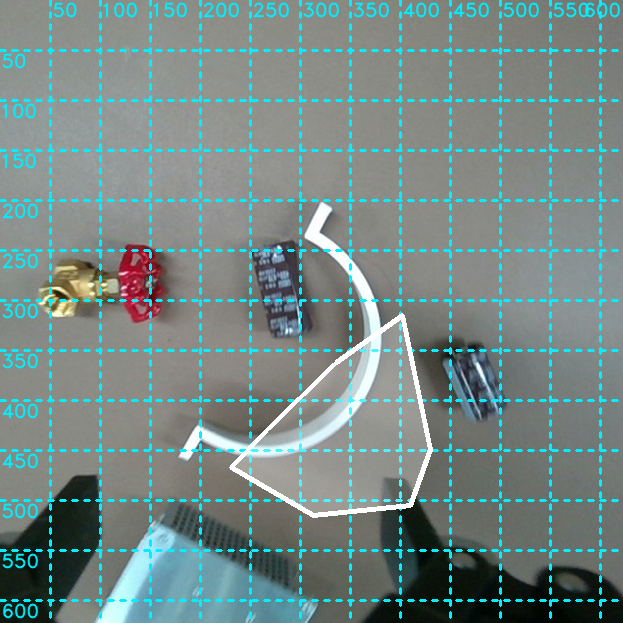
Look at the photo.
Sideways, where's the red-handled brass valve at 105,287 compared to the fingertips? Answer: 9.8 cm to the left
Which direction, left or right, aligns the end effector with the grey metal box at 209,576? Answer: Left
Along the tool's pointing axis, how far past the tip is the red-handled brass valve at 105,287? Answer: Approx. 17.0 cm
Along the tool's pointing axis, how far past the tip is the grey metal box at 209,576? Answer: Approx. 17.2 cm
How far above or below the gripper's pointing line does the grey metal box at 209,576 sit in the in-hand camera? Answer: 13.4 cm down
